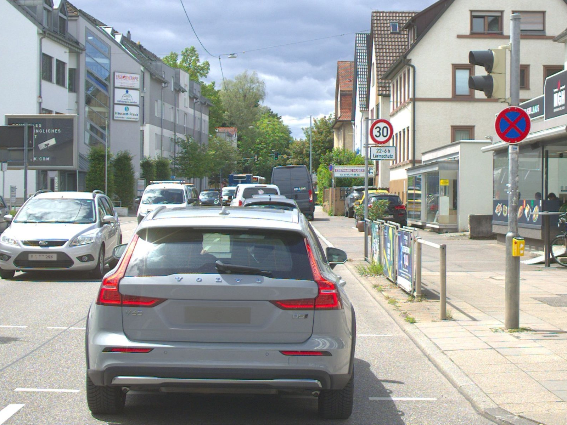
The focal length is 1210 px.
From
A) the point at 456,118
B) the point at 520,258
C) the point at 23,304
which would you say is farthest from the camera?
the point at 456,118

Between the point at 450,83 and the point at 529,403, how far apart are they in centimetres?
4823

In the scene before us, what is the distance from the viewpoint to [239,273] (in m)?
9.17

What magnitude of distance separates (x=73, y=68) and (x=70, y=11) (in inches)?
143

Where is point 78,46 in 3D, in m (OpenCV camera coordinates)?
(-12.86, -10.35, 76.24)

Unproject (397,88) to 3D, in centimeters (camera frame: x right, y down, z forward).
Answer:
(678, -732, 7223)

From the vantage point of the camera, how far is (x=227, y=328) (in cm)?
751

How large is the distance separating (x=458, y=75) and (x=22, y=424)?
49921 millimetres

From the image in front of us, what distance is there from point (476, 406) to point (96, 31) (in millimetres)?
72735

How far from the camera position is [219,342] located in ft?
24.7

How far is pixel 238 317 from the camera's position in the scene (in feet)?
24.9

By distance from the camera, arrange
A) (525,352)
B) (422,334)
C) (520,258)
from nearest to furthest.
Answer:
(525,352) → (422,334) → (520,258)

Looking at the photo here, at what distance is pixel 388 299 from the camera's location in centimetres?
1805

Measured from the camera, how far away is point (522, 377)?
34.1ft

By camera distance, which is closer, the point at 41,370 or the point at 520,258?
the point at 41,370

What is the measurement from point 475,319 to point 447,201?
26.9 metres

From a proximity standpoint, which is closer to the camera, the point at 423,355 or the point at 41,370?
the point at 41,370

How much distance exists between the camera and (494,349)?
1216 cm

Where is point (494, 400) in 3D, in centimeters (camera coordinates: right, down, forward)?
(164, 146, 946)

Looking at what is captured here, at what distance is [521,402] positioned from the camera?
920 cm

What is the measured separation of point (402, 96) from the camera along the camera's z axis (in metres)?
66.1

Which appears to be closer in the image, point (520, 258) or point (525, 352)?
point (525, 352)

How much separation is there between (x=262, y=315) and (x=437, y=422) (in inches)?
75.6
